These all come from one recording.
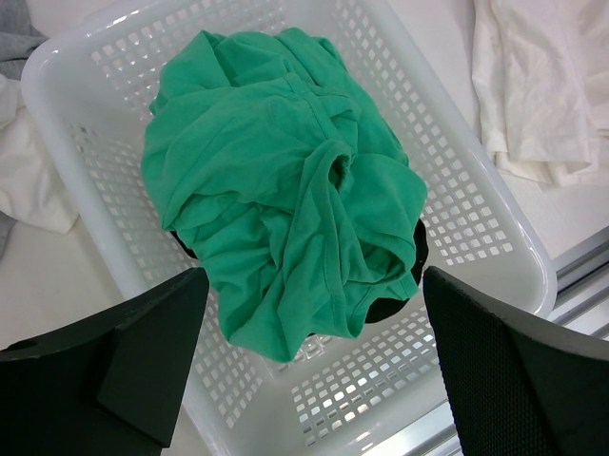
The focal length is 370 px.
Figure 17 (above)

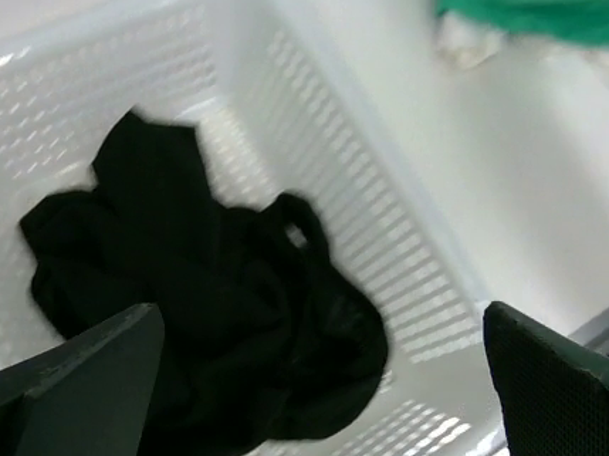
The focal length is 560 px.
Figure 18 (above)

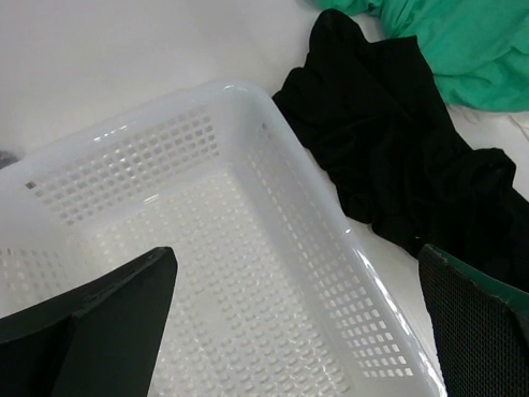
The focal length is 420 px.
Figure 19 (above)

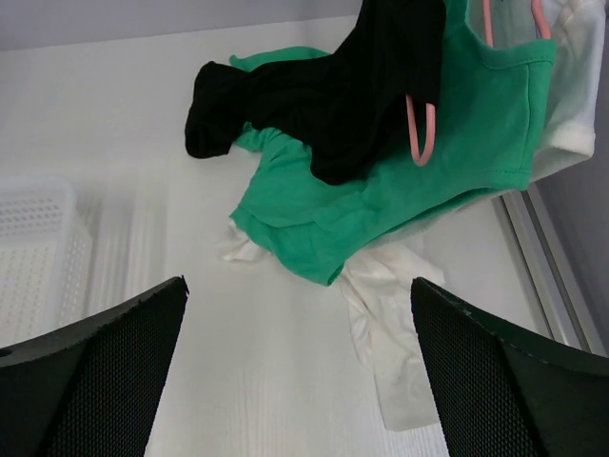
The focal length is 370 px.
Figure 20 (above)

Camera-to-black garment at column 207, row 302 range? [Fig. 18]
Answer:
12.4in
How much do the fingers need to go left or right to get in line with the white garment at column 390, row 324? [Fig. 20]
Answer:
3.9in right
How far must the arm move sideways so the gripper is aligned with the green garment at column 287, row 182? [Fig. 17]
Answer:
0.6in left
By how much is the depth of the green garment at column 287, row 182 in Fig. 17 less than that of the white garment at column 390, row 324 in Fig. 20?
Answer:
7.2in
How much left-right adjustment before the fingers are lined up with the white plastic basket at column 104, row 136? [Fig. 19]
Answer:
6.1in left
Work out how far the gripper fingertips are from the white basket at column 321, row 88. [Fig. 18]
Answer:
9.8in
